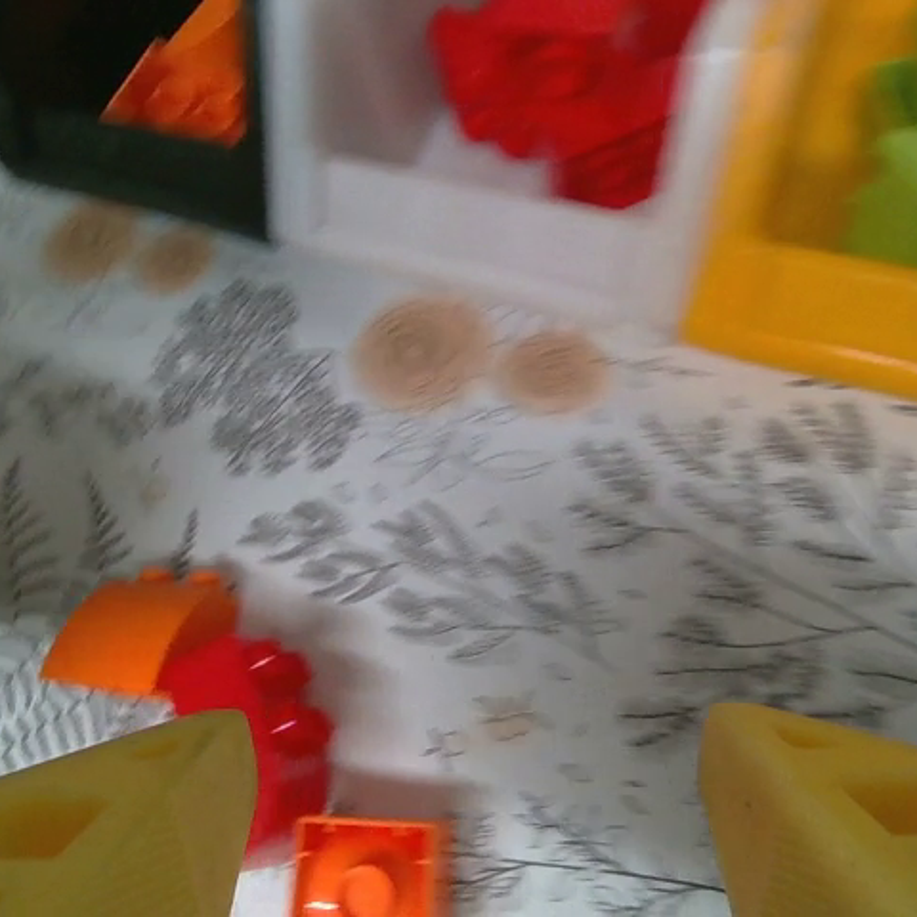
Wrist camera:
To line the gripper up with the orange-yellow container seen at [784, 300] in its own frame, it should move 70 millimetres to the right and 33 millimetres up.
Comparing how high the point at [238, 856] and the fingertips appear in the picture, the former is lower.
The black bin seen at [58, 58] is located 279 millimetres from the end effector's fingertips.
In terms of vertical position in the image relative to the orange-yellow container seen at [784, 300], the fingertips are further down.
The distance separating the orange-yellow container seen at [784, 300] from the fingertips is 124 millimetres.
